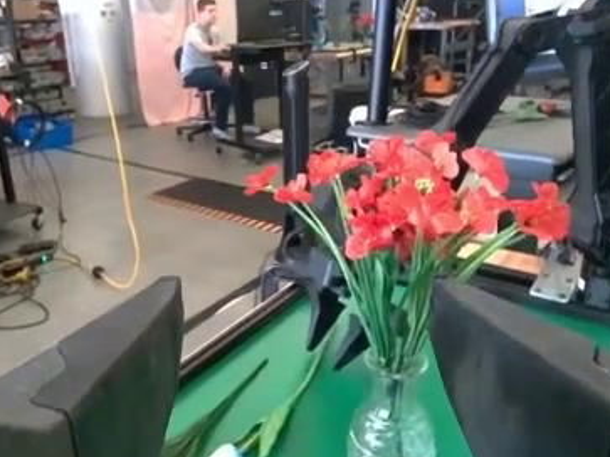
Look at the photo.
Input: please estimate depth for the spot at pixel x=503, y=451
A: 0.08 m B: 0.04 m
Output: A: 0.08 m
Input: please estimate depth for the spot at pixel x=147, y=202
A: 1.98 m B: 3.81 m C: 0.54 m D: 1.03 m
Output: B: 3.81 m
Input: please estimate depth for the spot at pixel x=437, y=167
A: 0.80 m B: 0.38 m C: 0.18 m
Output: B: 0.38 m
